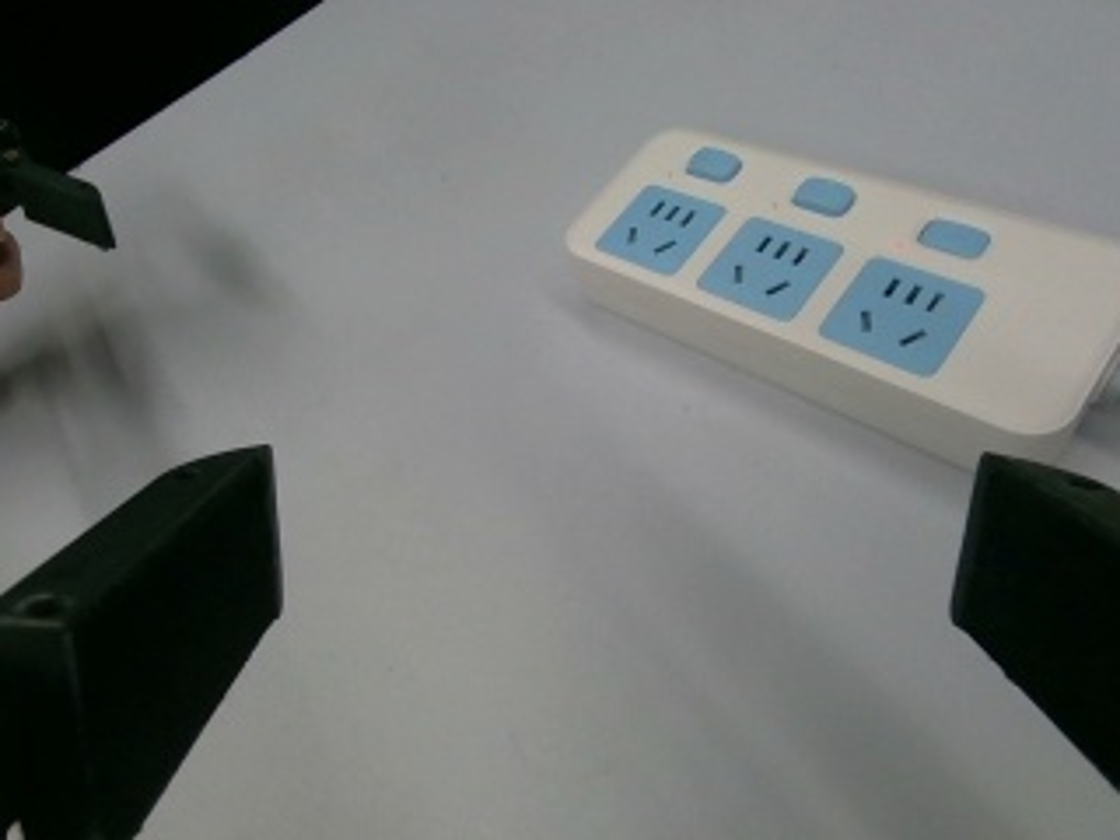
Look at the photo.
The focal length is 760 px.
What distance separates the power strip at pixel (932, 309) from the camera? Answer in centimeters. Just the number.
21.6
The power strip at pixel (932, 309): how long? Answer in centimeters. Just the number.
16.4
